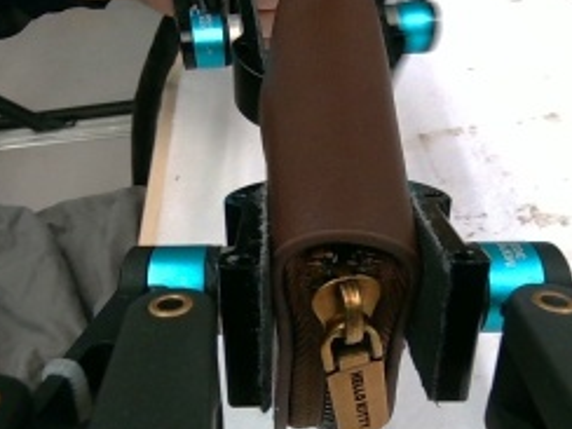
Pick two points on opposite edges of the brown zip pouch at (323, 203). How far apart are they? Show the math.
Actual size: about 2.7 cm
Endpoints: (267, 206), (407, 200)
Size in the image = sqrt((407 - 267)^2 + (206 - 200)^2) = 140 px
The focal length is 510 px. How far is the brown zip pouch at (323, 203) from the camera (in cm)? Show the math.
Distance from the camera = focal length * actual size / size in the image = 510 * 2.7 / 140 = 9.8 cm
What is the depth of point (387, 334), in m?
0.097
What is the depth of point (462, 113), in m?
0.278
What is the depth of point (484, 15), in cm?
34.5
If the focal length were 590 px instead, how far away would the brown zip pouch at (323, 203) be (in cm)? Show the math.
Distance from the camera = focal length * actual size / size in the image = 590 * 2.7 / 140 = 11.4 cm
